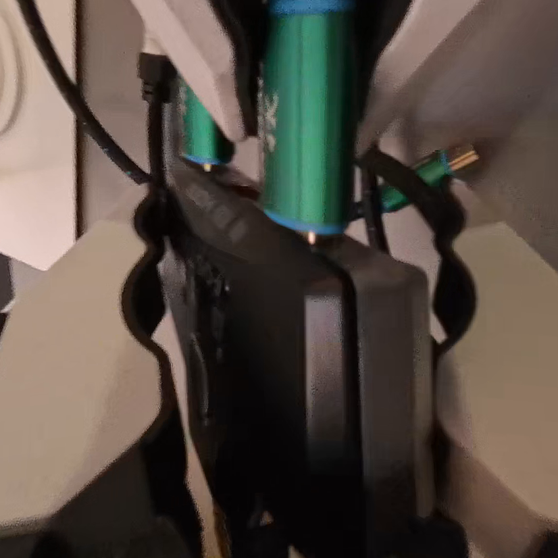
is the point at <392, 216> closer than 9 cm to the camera No.
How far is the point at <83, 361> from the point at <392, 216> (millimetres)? 156 mm.
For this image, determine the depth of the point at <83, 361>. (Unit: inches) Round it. 3 in.
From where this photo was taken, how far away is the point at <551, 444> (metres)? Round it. 0.07 m.
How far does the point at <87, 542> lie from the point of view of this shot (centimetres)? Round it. 7 cm.
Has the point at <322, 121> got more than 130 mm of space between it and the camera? No.
